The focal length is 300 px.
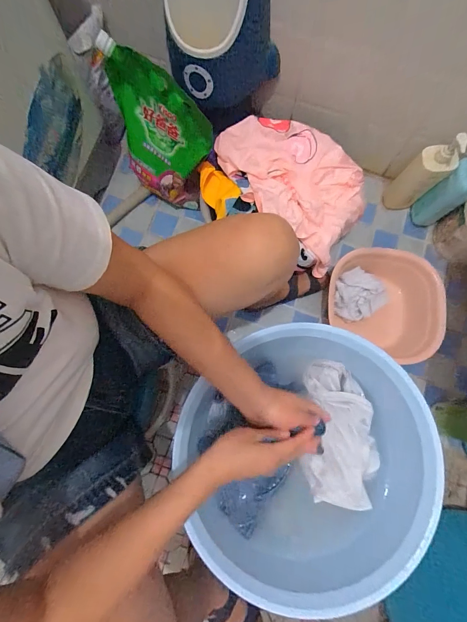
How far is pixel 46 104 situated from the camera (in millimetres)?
567

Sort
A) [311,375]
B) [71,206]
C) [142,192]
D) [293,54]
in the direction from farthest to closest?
[142,192] → [293,54] → [311,375] → [71,206]

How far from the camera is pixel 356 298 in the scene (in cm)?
76.1

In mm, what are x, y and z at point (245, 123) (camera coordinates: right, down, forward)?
(27, -430, 678)

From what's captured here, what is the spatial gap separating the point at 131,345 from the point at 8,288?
10.08 inches

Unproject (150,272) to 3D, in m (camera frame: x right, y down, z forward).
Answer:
(-0.096, -0.044, 0.343)

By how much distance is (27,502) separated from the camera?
37.5cm

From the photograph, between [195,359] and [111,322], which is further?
[111,322]

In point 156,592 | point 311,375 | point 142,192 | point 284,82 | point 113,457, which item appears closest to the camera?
point 156,592

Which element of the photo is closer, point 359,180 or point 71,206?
point 71,206

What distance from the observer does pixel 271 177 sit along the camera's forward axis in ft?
2.195

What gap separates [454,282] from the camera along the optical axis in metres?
0.859

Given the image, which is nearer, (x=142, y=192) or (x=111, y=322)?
(x=111, y=322)

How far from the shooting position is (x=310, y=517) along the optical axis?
51.7 centimetres

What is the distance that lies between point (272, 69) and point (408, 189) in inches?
17.90

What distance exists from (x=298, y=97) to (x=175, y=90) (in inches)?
14.58

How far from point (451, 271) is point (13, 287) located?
1023 millimetres

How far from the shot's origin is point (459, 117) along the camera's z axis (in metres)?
0.689

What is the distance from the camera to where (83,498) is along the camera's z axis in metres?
0.392

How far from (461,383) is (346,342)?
0.534 m

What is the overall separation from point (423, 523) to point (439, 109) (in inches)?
32.86

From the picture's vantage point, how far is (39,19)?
19.15 inches

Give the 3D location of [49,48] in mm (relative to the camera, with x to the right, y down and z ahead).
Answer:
(-323, -461, 520)
